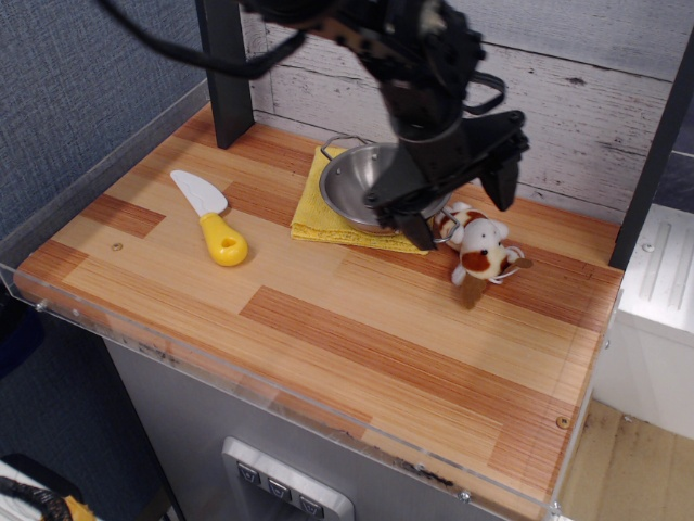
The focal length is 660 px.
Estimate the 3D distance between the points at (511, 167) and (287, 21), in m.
0.202
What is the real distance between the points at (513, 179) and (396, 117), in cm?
9.7
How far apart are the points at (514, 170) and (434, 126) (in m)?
0.082
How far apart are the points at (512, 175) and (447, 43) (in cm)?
12.5
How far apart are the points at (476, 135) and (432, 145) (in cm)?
4.4
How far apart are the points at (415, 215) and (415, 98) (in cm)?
8.8
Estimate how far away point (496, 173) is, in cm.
38.8
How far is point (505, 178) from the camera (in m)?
0.395
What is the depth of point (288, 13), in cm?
21.8
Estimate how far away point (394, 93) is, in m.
0.324
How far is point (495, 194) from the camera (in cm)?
42.6
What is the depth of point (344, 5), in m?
0.220
